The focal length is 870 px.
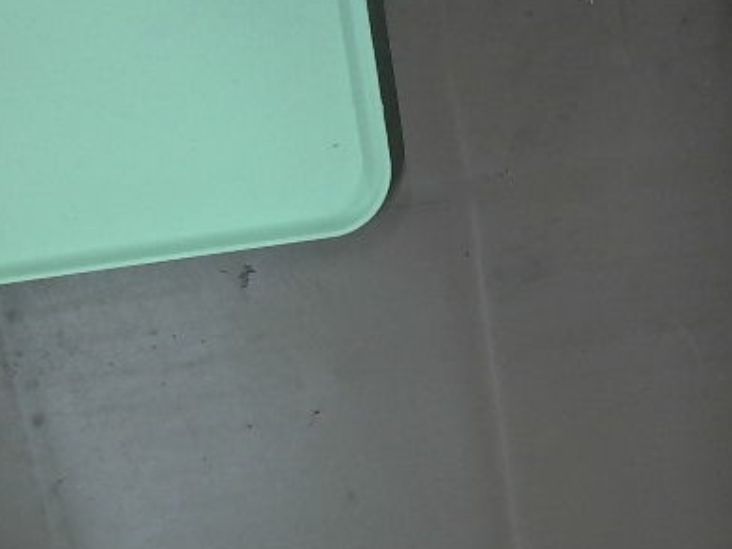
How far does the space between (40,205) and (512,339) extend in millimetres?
254

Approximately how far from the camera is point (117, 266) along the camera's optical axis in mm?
464

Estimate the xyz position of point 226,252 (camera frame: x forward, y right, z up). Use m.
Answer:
(0.463, -0.072, 0.011)

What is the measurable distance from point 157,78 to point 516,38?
0.181 meters

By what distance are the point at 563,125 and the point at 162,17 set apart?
0.207 meters

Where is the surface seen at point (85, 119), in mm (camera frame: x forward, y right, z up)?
(454, -140, 78)

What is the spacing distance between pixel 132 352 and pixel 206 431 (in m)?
0.057

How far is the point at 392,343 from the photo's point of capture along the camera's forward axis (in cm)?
46.5

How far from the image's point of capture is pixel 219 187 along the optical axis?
17.97 inches

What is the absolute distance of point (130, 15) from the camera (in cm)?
44.4

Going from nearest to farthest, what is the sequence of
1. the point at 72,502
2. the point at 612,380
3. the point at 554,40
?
the point at 554,40
the point at 612,380
the point at 72,502

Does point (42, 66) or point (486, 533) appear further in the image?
point (486, 533)

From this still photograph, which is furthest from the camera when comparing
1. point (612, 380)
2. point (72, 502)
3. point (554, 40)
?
point (72, 502)

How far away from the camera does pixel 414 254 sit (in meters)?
0.456

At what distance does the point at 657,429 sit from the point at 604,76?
193 millimetres

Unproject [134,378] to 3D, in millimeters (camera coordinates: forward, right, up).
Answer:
(478, -123, -56)

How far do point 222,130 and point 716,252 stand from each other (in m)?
0.264

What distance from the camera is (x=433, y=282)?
18.02 inches

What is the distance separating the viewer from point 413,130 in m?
0.445

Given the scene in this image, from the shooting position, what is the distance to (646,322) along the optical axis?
453 millimetres

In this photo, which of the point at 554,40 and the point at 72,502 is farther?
the point at 72,502

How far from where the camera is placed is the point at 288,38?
1.446ft

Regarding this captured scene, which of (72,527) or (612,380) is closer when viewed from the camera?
(612,380)
